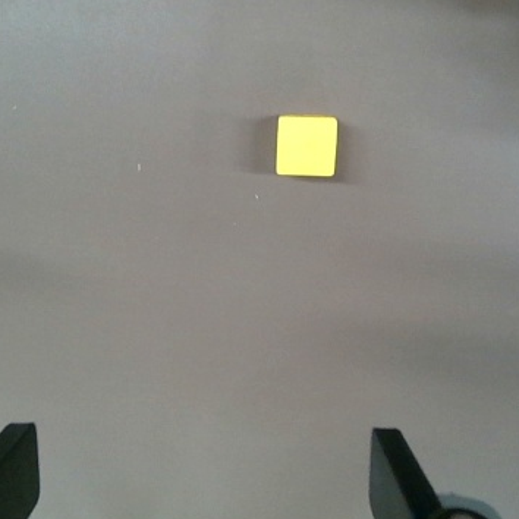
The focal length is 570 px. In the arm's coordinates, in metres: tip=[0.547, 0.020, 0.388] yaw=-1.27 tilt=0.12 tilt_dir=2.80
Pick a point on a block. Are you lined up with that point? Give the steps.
Block: pixel (305, 144)
Spot straight below the gripper: (262, 210)
Error right in the picture ≈ 0.039 m
Error up in the picture ≈ 0.065 m
Picture right, in the arm's axes = (cos(yaw), sin(yaw)) = (cos(-1.27), sin(-1.27)) = (0.296, -0.955)
Picture up, in the arm's axes = (-sin(yaw), cos(yaw)) = (0.955, 0.296)
Move = error right × picture right + error up × picture up = 0.039 × (0.296, -0.955) + 0.065 × (0.955, 0.296) = (0.074, -0.018) m
Goal = tip + move = (0.547, 0.020) + (0.074, -0.018) = (0.621, 0.002) m
Length of the move = √(0.074² + (-0.018)²) = 0.076 m
Lined up (within 0.02 m)? 0.076 ≥ 0.02, so no
